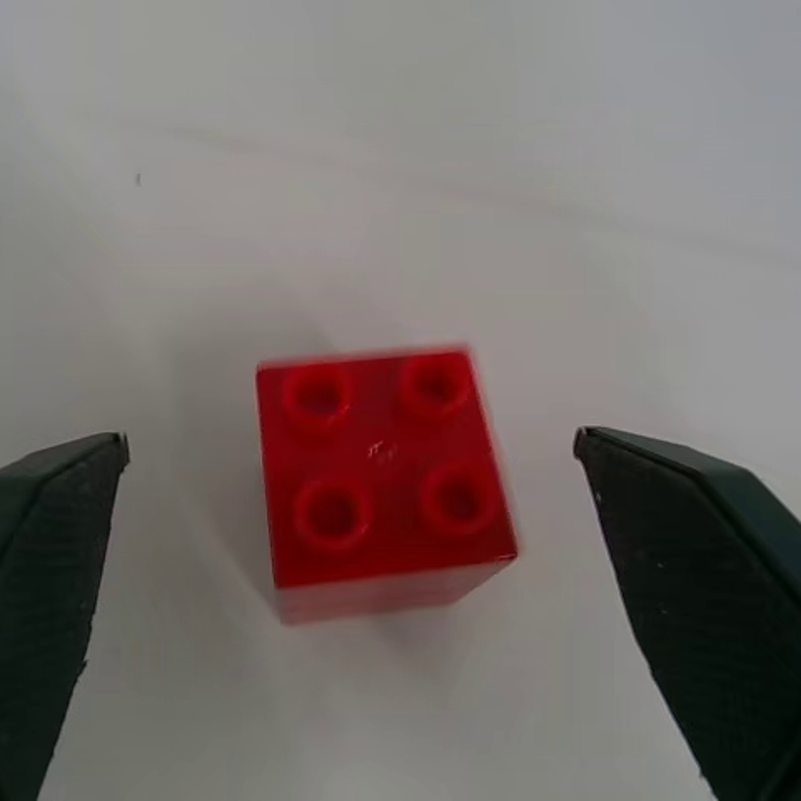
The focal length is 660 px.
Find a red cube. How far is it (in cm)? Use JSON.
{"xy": [387, 509], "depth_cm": 9.6}
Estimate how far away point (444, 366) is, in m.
0.105
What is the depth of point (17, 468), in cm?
8.0
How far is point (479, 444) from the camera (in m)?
0.101
